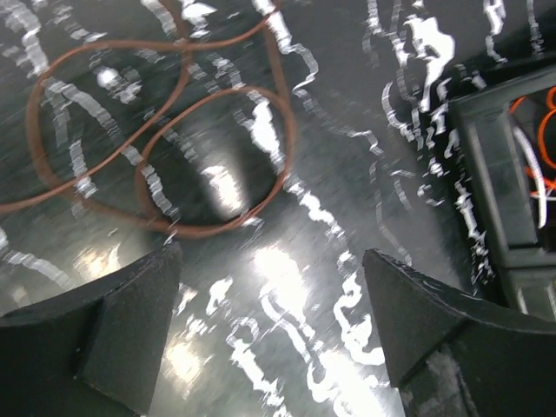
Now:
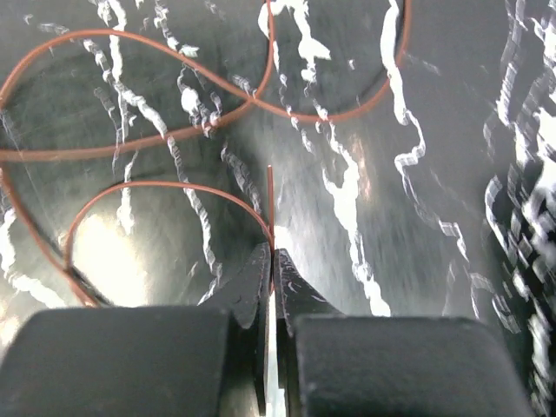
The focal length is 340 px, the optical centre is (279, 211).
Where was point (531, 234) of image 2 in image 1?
[435, 126]
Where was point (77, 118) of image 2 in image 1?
[20, 112]
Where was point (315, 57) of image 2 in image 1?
[204, 15]
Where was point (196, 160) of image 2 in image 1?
[128, 124]
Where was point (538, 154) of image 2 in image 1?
[418, 56]
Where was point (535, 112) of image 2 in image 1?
[405, 21]
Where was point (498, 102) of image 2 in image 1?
[368, 20]
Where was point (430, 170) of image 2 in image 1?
[329, 90]
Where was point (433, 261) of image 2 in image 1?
[355, 166]
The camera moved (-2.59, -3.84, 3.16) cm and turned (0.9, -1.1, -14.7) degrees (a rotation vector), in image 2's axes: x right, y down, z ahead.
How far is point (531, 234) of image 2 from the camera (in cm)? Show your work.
Same point in image 1: (435, 126)
Lens distortion: small
With the camera's turn undone = (435, 126) rotated by (-0.9, 1.1, 14.7) degrees = (458, 174)
Parallax in x = 458 - 531 = -73 px
Pixels from centre = 458 - 279 = 179 px
Depth = (focal length * move right - pixels from centre * move ahead) / parallax = (340 * (-2.59) - 179 * 3.16) / (-73) = (-880.6 - 565.64) / (-73) = -1446.24 / (-73) = 19.8 cm
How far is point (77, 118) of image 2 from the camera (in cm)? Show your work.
Same point in image 1: (20, 112)
Lens distortion: small
With the camera's turn undone = (20, 112) rotated by (-0.9, 1.1, 14.7) degrees = (64, 59)
Parallax in y = 59 - 118 = -59 px
Pixels from centre = 59 - 211 = -152 px
Depth = (focal length * move down - pixels from centre * move ahead) / parallax = (340 * (-3.84) - (-152) * 3.16) / (-59) = (-1305.6 - (-480.32)) / (-59) = -825.28 / (-59) = 14.0 cm
